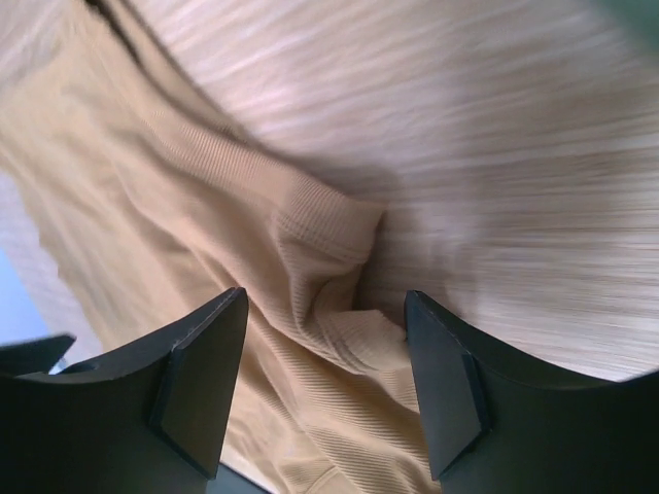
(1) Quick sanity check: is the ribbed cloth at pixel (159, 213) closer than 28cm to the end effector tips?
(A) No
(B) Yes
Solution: B
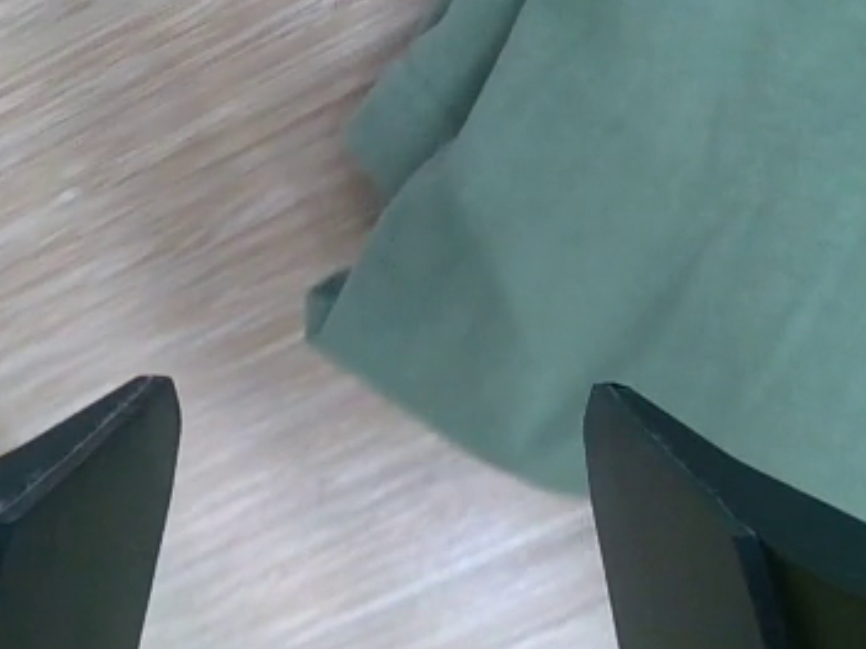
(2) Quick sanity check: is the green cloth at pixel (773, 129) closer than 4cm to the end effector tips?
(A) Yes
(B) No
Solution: B
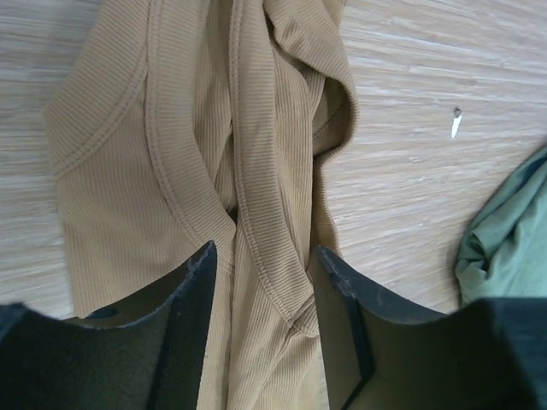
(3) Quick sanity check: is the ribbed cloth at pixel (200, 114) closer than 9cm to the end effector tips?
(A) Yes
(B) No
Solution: A
